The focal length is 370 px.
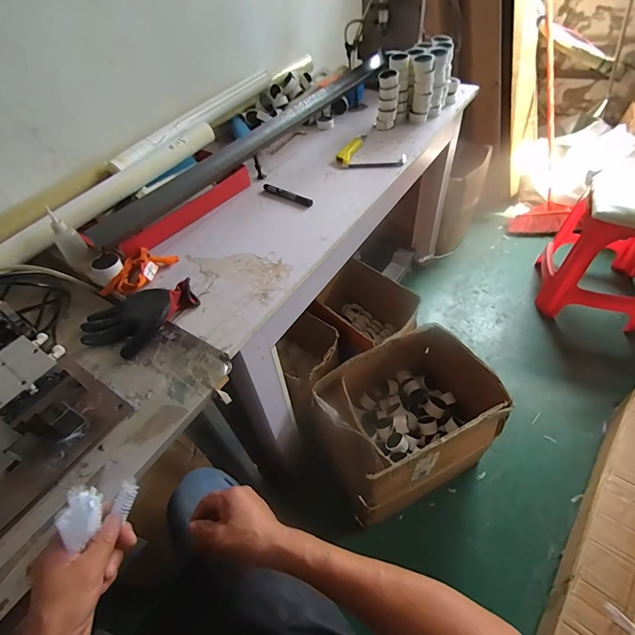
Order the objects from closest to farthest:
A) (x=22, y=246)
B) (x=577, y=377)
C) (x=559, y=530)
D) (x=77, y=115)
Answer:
(x=22, y=246) → (x=77, y=115) → (x=559, y=530) → (x=577, y=377)

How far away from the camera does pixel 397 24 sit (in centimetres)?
121.5

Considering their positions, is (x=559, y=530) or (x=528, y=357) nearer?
(x=559, y=530)

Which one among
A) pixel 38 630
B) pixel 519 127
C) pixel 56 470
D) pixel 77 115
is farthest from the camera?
pixel 519 127

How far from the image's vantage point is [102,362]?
0.632 meters

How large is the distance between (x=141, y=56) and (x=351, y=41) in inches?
29.01

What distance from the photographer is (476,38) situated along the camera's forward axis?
1.701 metres

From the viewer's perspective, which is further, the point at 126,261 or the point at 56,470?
the point at 126,261

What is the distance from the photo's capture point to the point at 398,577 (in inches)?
15.23

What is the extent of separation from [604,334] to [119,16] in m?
1.943

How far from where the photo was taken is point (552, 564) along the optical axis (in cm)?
98.7

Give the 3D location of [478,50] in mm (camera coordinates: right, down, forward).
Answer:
(753, -1246, 1711)

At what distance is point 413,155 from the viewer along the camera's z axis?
0.985 metres

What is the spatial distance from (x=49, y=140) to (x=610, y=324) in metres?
1.939

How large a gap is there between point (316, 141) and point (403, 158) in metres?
0.287

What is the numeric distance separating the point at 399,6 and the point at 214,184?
2.999 ft

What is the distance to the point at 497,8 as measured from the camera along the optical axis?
1.615 meters

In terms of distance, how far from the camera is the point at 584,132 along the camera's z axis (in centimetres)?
204.5

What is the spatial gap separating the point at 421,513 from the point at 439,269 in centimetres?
109.9

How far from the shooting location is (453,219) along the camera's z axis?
1753 millimetres

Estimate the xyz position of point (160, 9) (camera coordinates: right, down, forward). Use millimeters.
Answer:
(-450, -883, 1052)

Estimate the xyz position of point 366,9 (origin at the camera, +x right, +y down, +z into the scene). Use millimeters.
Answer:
(167, -1041, 1237)

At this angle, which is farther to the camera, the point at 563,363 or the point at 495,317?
the point at 495,317
